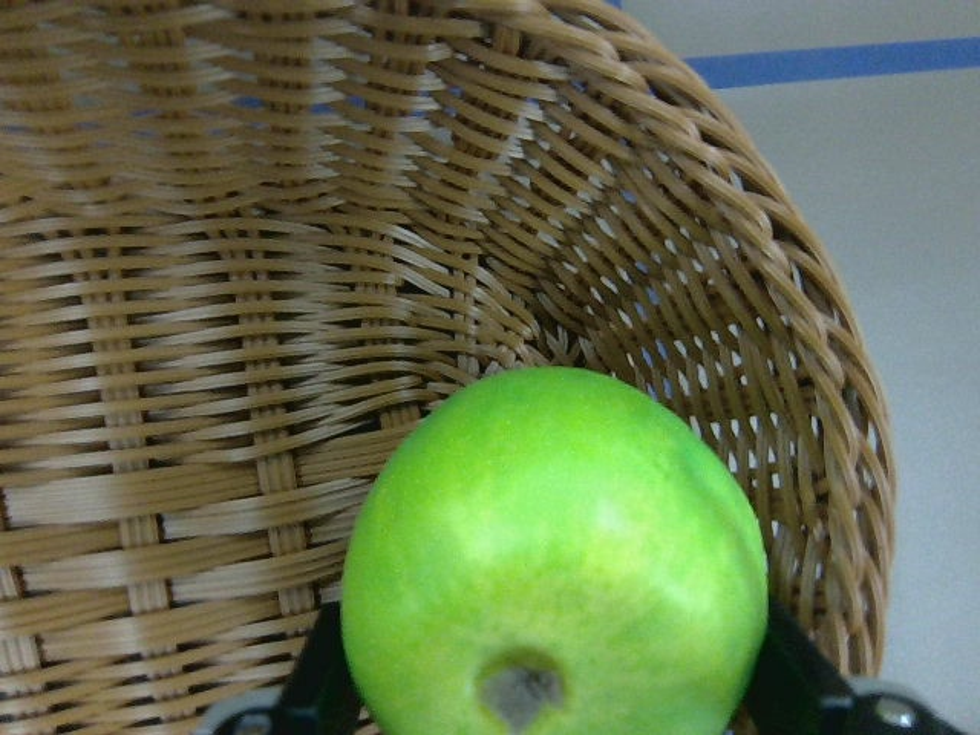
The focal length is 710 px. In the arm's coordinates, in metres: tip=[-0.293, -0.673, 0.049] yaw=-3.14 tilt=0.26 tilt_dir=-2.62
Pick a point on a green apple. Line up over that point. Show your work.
Green apple: pixel (556, 562)
Where the gripper would land: (546, 625)
Offset right in the image ≈ -0.011 m
Offset up in the image ≈ 0.025 m
Image right, in the arm's axes = (cos(yaw), sin(yaw)) = (cos(-3.14), sin(-3.14)) = (-1.000, -0.002)
Image up, in the arm's axes = (-sin(yaw), cos(yaw)) = (0.002, -1.000)
Move = offset right × image right + offset up × image up = -0.011 × (-1.000, -0.002) + 0.025 × (0.002, -1.000) = (0.011, -0.025) m
Goal = tip + move = (-0.293, -0.673) + (0.011, -0.025) = (-0.282, -0.698) m
Length of the move = √(0.011² + (-0.025)²) = 0.027 m
Lined up before moving (within 0.02 m)? 0.027 ≥ 0.02, so no
